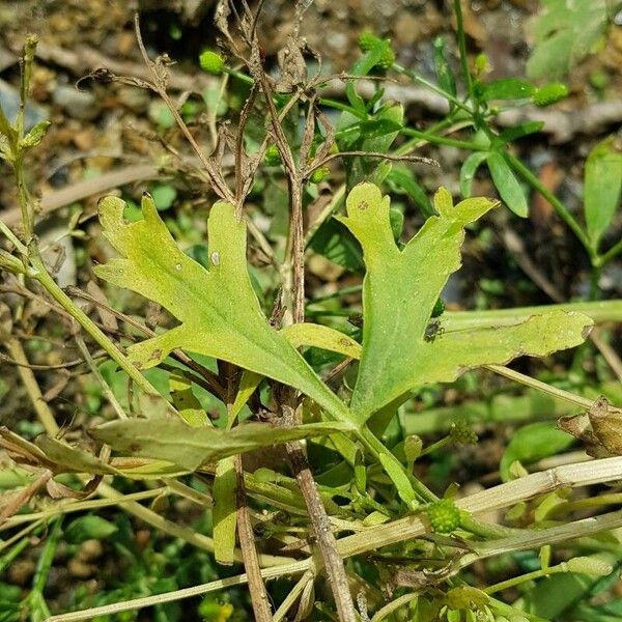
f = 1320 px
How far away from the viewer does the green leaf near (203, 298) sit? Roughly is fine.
22 centimeters
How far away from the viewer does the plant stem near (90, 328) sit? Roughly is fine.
22 centimeters
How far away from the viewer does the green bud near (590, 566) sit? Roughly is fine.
23 centimeters
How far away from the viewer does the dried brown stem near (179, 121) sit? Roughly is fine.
24 centimeters
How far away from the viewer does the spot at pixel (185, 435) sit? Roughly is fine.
20 centimeters
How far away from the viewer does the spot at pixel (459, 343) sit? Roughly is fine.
22 centimeters
